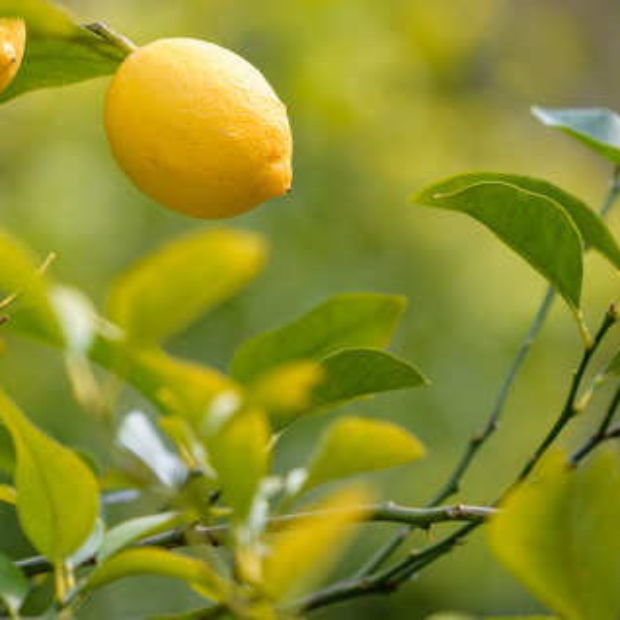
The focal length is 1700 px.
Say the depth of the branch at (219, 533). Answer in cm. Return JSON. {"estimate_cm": 59.0}
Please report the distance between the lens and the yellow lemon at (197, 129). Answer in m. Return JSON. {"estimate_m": 0.612}
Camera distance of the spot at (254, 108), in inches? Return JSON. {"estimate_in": 24.6}
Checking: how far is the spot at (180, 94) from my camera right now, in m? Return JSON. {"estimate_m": 0.614}
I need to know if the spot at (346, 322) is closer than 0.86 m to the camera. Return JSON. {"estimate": true}
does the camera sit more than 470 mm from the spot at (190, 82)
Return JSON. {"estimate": true}
